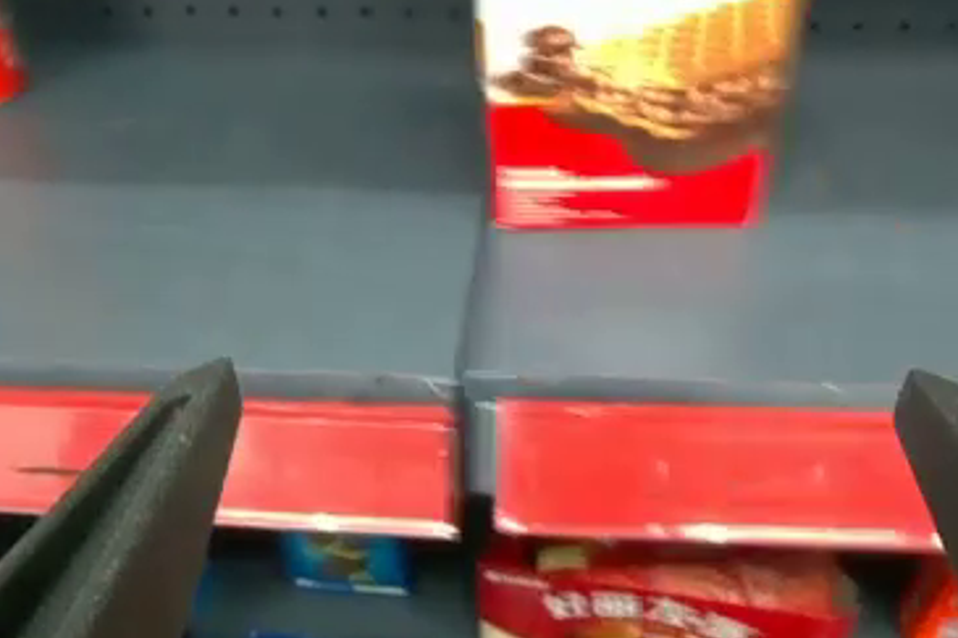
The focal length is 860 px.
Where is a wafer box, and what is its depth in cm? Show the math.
Location: (636, 35)
Endpoints: (486, 86), (788, 86)
Size in the image = 788 - 486 = 302 px
Actual size ≈ 10.7 cm
Depth = focal length × actual size / size in the image = 860 × 10.7 / 302 = 30.5 cm
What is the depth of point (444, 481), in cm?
26.8
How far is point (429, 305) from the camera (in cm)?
29.4
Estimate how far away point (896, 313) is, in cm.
29.5
